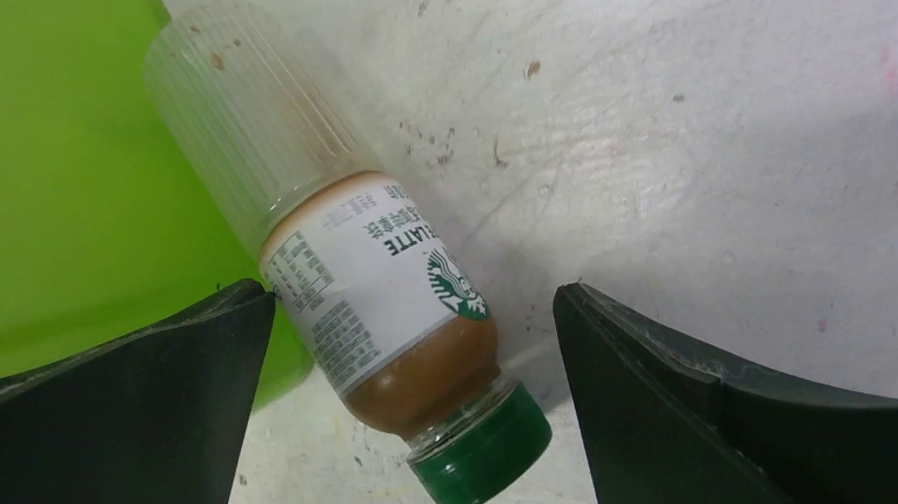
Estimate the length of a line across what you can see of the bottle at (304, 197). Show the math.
Actual size ≈ 16.5 cm
Edges: (176, 19), (508, 483)
Size in pixels = √((508 − 176)² + (483 − 19)²) = 571 px
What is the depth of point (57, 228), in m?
0.14
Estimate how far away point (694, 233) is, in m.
0.14
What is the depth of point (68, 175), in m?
0.15
